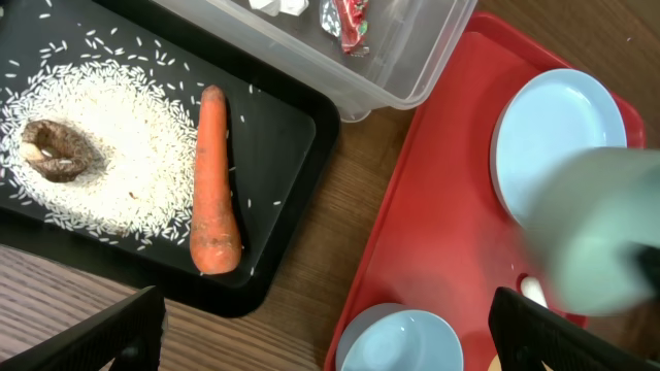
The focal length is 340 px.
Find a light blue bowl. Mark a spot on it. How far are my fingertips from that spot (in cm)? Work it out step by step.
Where the fingertips would meet: at (327, 304), depth ≈ 9.5 cm
Light blue bowl: at (397, 338), depth ≈ 33.0 cm
Ahead = object depth − fingertip depth = 33.0 − 9.5 = 23.5 cm
Right of the fingertips ≈ 6.7 cm
Down from the fingertips ≈ 11.7 cm
Distance = √(ahead² + right² + down²) = √(23.5² + 6.7² + 11.7²) = 27.1 cm
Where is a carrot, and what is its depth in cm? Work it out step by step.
Location: (213, 233)
Edges: (216, 87), (216, 273)
Apparent size = 273 − 87 = 186 px
Physical size ≈ 14.5 cm
Depth = focal length × physical size ÷ apparent size = 340 × 14.5 ÷ 186 = 26.5 cm
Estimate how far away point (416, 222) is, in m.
0.33
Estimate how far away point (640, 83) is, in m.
0.41
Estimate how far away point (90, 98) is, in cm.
24.9
